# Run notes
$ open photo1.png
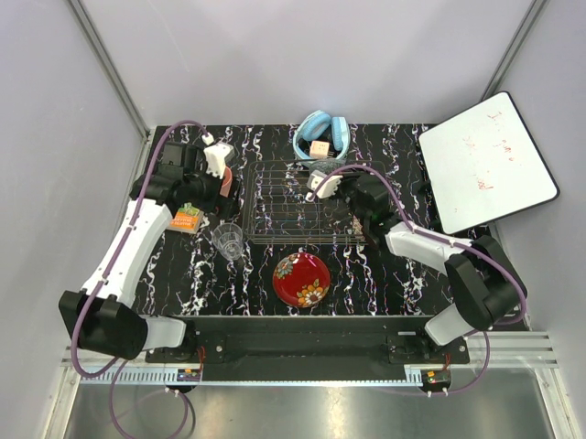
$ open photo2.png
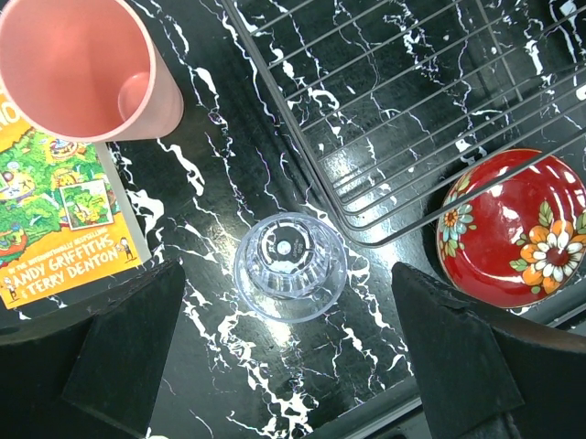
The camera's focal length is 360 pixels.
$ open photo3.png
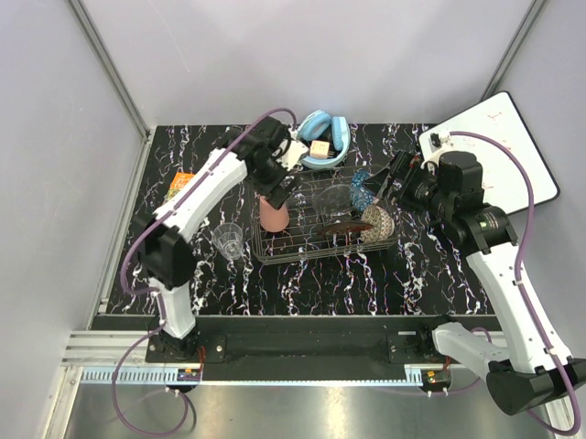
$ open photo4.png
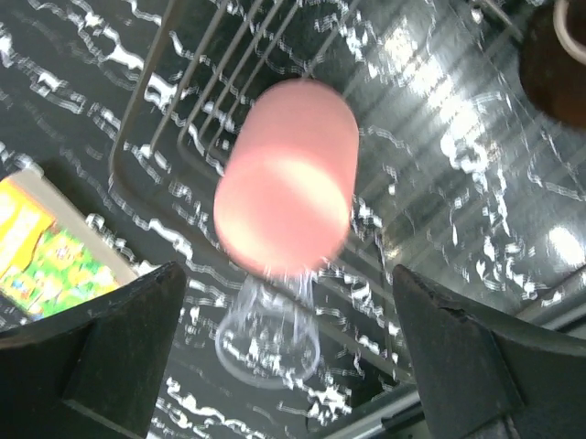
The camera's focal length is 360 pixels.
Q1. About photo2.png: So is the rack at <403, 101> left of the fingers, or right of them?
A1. Right.

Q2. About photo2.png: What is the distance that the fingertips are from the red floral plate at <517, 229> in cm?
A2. 30.9 cm.

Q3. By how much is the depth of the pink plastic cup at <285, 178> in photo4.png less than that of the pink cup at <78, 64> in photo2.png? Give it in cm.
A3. 10.8 cm.

